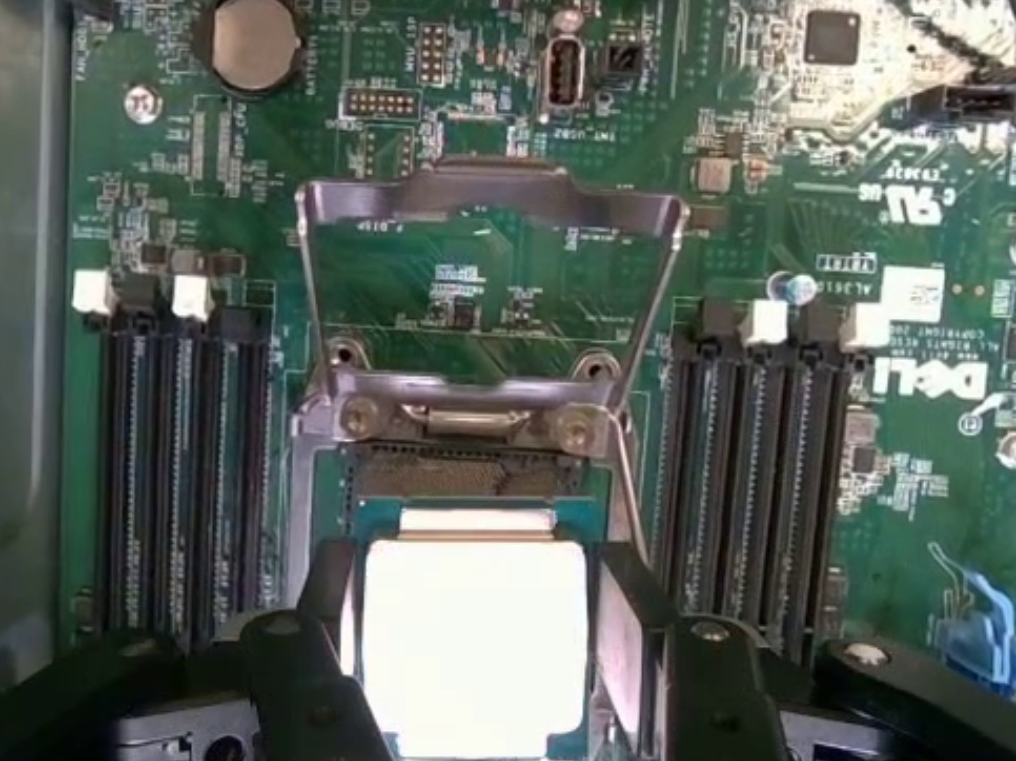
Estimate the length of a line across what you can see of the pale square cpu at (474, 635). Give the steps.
Physical span ≈ 3.6 cm
Endpoints: (474, 541), (474, 759)
Apparent span = 759 - 541 = 218 px
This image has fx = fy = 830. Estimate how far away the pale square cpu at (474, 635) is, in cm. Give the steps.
Depth = focal length · physical span / apparent span = 830 · 3.6 / 218 = 13.7 cm
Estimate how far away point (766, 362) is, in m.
0.167
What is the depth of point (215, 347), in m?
0.179
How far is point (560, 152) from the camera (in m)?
0.177
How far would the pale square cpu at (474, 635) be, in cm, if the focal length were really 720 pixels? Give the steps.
Depth = focal length · physical span / apparent span = 720 · 3.6 / 218 = 11.9 cm
